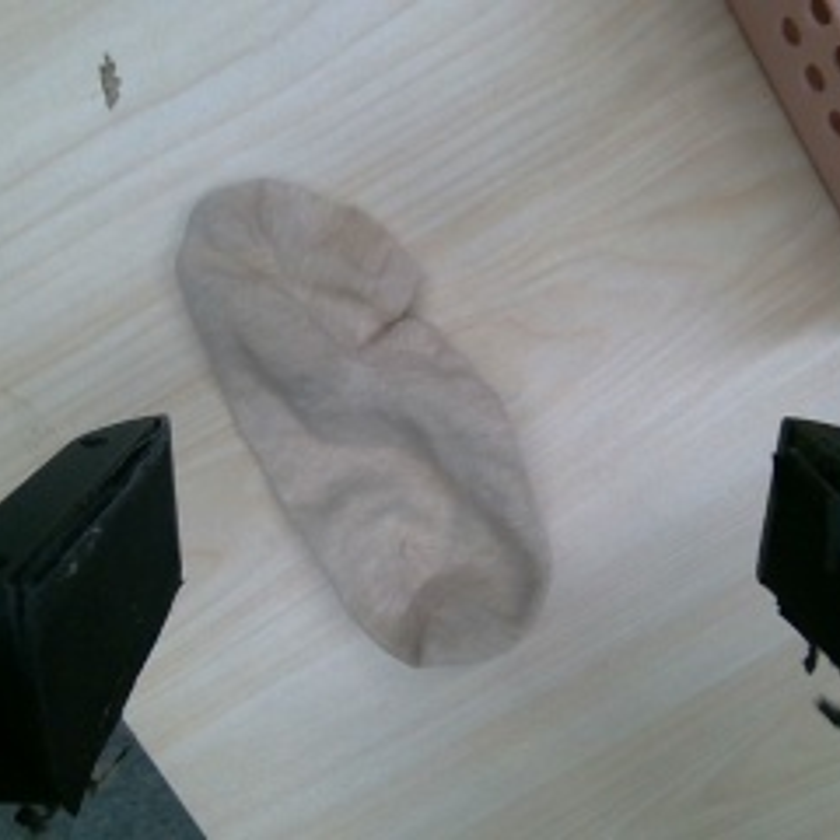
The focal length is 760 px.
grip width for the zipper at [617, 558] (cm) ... zipper not visible
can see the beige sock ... yes
